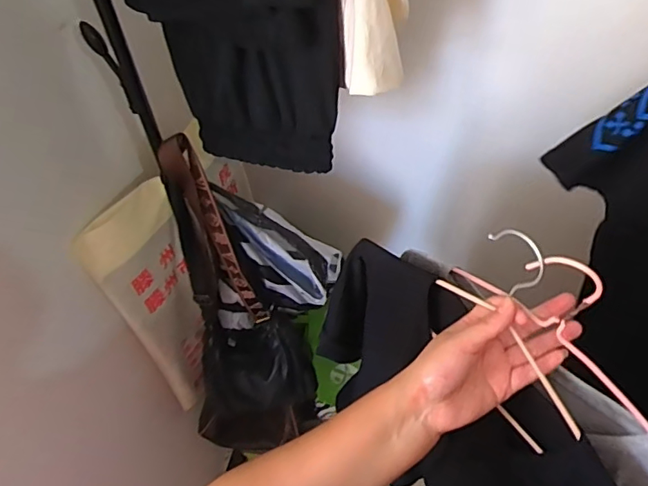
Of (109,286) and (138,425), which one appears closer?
(109,286)

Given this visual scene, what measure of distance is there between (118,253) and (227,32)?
36.1 centimetres

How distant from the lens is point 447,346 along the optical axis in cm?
43.1

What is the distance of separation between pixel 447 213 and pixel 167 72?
23.30 inches

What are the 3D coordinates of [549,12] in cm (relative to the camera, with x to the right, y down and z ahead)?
(29.9, -30.5, 67.8)

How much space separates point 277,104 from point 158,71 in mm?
192

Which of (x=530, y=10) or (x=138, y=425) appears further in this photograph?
(x=138, y=425)

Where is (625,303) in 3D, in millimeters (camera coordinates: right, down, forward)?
(376, 75, 640)

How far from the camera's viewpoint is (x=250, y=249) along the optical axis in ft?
2.854

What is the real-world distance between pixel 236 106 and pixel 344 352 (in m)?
0.384

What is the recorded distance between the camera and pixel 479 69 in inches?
30.38

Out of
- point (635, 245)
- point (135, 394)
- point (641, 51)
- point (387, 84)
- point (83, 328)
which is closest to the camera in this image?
point (387, 84)

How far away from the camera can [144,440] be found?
0.936m

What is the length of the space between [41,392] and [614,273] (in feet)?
2.624

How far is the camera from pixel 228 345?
98.6 cm

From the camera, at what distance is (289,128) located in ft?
1.989

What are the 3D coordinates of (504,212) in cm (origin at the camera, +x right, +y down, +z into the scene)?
(32.6, -5.5, 92.4)

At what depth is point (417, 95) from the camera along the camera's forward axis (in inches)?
34.70

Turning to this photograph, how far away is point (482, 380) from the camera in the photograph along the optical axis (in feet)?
1.462

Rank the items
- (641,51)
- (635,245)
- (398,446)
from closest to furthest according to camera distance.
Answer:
1. (398,446)
2. (635,245)
3. (641,51)

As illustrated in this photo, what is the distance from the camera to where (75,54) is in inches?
24.89

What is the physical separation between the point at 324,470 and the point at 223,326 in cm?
59.1

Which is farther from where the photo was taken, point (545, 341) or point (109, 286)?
point (109, 286)
